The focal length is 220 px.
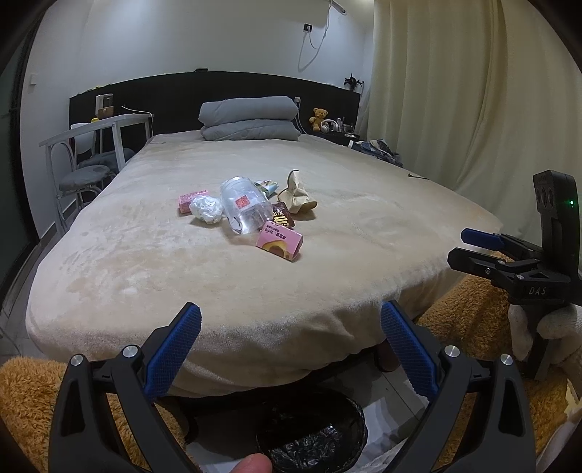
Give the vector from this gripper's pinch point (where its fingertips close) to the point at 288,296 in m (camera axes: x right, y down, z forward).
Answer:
(-0.005, 0.031, 0.141)

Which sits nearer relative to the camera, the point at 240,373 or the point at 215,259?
the point at 240,373

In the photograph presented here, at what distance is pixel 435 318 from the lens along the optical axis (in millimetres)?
383

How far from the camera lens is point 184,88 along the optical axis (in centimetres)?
145.8

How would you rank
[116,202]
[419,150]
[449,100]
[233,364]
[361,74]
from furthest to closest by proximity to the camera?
[361,74] → [419,150] → [449,100] → [116,202] → [233,364]

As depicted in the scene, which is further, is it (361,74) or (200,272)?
(361,74)

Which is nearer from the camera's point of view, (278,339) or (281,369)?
(278,339)

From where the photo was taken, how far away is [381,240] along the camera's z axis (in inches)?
16.18

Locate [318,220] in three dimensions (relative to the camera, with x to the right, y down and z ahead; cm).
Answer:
(4.9, -4.5, 43.6)

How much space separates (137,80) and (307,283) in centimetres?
221.9

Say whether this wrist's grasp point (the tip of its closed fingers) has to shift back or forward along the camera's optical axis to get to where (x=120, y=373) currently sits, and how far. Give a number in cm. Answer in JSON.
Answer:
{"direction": "back", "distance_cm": 7.9}

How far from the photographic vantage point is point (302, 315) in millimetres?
262

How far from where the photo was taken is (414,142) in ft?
5.11

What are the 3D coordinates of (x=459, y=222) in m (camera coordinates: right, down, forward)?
(0.529, -0.066, 0.567)

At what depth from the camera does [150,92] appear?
133.3cm

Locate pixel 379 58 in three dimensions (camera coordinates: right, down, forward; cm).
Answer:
(87.7, -185.7, 156.0)

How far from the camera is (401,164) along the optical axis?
5.556ft

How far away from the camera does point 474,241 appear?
0.21 metres

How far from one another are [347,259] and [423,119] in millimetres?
1767

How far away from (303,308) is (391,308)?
176mm

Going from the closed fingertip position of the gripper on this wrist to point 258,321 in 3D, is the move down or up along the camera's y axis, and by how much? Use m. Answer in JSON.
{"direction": "down", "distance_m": 0.052}

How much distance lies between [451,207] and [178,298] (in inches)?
34.47

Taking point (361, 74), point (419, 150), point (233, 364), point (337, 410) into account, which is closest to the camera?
point (233, 364)

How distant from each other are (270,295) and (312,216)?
0.22 m

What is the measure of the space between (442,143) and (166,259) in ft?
5.79

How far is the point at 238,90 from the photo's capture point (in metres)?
1.67

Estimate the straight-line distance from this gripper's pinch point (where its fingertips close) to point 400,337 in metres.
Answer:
0.07
